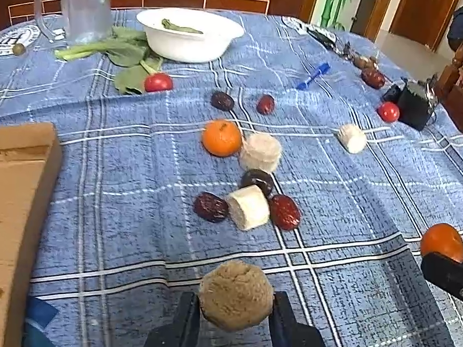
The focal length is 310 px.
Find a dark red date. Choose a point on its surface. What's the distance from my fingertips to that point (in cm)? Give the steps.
Where the fingertips would meet: at (233, 300), depth ≈ 13.1 cm
Dark red date: at (209, 206), depth ≈ 23.0 cm
Ahead = object depth - fingertip depth = 23.0 - 13.1 = 9.9 cm
Right of the fingertips ≈ -1.8 cm
Down from the fingertips ≈ -4.4 cm
Total distance = √(ahead² + right² + down²) = √(9.9² + (-1.8)² + (-4.4)²) = 11.0 cm
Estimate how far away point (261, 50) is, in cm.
44.0
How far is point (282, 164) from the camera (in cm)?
28.7
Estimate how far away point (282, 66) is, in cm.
41.4
